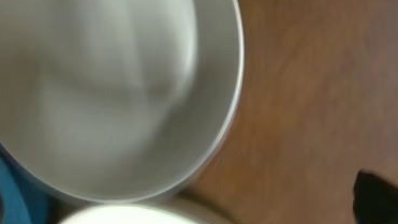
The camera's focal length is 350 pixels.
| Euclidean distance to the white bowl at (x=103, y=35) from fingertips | 7 inches |
